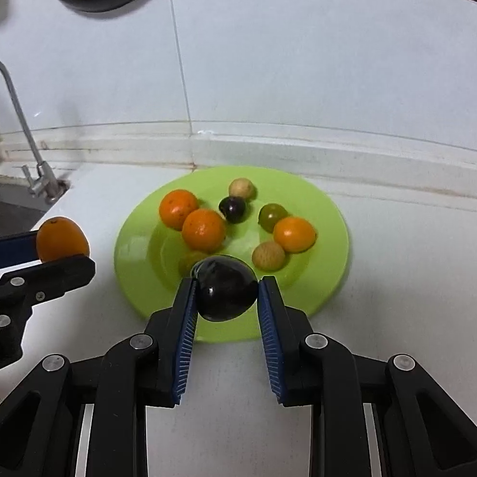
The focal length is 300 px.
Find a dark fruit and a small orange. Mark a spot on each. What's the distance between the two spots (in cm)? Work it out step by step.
Dark fruit: pixel (227, 290), depth ~ 10.5 cm
Small orange: pixel (179, 203), depth ~ 28.0 cm
Gap across the image ~ 5.6 cm
Depth gap = 28.0 - 10.5 = 17.5 cm
Distance = sqrt(gap across the image**2 + depth gap**2) = sqrt(5.6**2 + 17.5**2) = 18.4 cm
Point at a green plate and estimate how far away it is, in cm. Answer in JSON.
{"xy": [149, 251], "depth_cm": 27.0}
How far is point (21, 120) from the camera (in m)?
0.326
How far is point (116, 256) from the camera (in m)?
0.257
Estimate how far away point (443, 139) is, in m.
0.279
